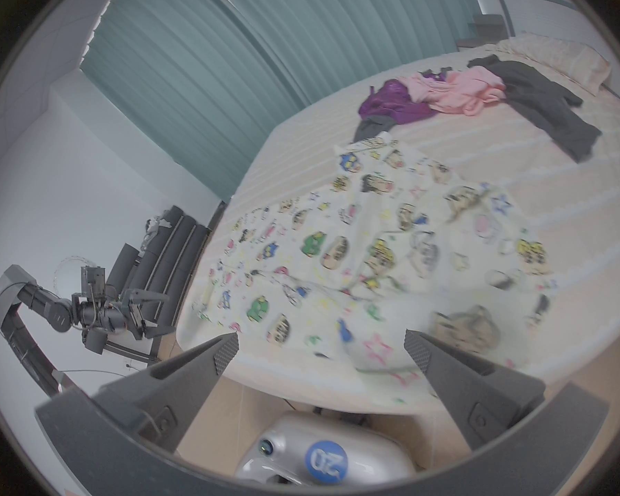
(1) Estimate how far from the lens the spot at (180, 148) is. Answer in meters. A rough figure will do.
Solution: 1.59 meters
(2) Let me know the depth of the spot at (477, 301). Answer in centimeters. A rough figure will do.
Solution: 12 centimeters
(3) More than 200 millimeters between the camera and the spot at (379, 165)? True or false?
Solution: True
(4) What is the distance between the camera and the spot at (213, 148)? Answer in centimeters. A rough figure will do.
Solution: 164 centimeters
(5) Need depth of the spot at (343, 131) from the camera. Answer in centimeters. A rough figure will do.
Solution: 50 centimeters
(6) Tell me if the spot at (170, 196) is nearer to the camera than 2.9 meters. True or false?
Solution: True
